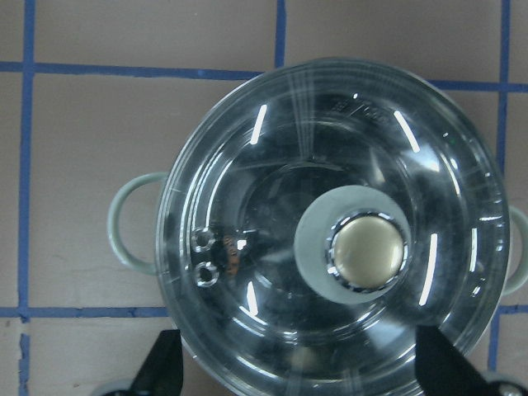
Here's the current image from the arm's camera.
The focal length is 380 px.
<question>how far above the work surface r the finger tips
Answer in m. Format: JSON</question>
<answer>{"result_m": 0.228}</answer>
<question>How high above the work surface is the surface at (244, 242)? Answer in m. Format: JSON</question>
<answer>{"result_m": 0.058}</answer>
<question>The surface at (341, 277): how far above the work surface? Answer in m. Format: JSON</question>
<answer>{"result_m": 0.190}</answer>
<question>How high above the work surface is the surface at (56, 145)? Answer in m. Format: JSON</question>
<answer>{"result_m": 0.000}</answer>
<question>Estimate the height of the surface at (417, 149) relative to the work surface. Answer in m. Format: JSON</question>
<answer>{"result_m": 0.098}</answer>
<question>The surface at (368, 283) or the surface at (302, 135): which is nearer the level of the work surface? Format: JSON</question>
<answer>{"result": "surface at (302, 135)"}</answer>
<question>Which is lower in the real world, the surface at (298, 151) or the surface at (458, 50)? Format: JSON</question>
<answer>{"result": "surface at (458, 50)"}</answer>
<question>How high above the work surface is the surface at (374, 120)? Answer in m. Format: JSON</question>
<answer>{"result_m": 0.093}</answer>
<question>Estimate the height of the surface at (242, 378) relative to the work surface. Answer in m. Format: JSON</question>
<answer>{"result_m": 0.131}</answer>
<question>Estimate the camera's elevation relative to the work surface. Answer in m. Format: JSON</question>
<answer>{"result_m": 0.386}</answer>
